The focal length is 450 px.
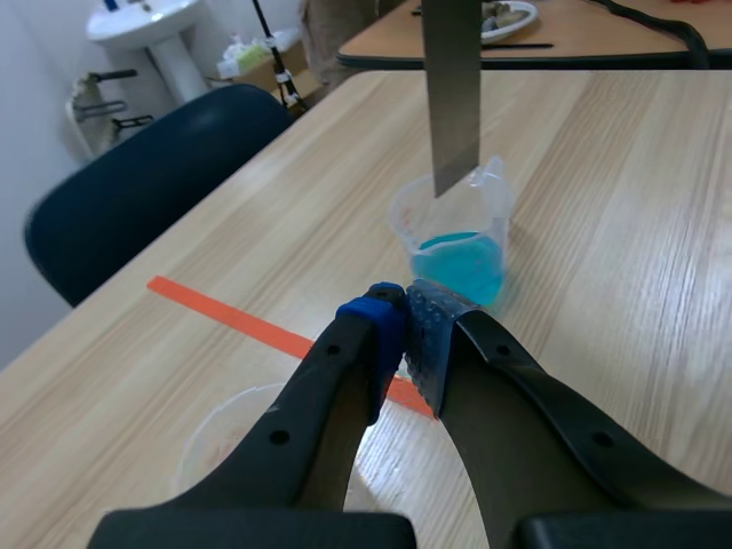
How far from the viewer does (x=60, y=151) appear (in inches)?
73.42

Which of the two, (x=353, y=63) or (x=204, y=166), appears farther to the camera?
(x=353, y=63)

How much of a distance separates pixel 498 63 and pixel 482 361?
0.740 m

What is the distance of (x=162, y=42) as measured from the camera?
2105mm

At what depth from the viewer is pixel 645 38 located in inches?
24.56

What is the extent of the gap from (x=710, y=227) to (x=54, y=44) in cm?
250.2

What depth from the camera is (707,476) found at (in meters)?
0.251

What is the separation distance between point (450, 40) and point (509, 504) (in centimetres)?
22.8

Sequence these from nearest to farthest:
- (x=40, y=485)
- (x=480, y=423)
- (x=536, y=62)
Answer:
(x=480, y=423), (x=40, y=485), (x=536, y=62)

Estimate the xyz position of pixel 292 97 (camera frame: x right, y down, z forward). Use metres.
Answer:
(-0.329, -0.798, 1.922)

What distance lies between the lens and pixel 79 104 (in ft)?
6.084

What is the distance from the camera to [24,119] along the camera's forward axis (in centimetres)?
176.0

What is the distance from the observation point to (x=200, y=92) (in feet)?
7.552

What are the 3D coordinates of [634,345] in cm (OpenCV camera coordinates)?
(18.8, 4.4, 31.6)

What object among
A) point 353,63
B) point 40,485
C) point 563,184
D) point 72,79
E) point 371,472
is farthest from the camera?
point 72,79

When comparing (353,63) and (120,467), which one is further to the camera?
(353,63)

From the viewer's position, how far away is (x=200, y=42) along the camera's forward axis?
2239 mm

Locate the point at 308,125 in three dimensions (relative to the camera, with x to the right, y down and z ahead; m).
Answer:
(-0.097, -0.253, 0.715)

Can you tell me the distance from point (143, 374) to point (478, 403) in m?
0.414

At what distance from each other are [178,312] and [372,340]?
429 millimetres

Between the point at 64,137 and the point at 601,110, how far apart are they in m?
2.116

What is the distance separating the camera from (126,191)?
0.627 metres

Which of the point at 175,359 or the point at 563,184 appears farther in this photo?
the point at 563,184
